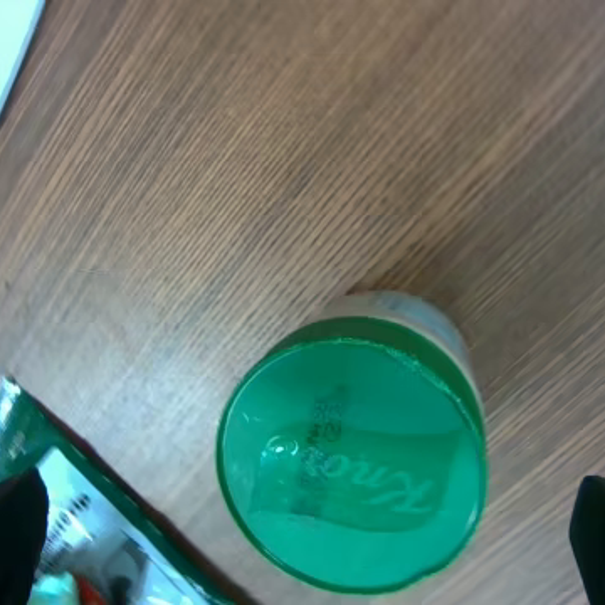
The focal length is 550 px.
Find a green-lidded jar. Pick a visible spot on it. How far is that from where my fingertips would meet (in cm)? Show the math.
Where the fingertips would meet: pixel (307, 501), depth ≈ 9.5 cm
Green-lidded jar: pixel (353, 442), depth ≈ 12.4 cm
Forward = object depth - fingertip depth = 12.4 - 9.5 = 2.9 cm
Right of the fingertips ≈ 1.0 cm
Down from the fingertips ≈ -0.3 cm
Straight-line distance = sqrt(forward^2 + right^2 + down^2) = sqrt(2.9^2 + 1.0^2 + (-0.3)^2) = 3.1 cm
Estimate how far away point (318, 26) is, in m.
0.196
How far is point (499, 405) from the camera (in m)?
0.200
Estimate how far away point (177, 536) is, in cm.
24.4
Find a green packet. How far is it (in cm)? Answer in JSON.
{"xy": [115, 543], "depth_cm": 23.9}
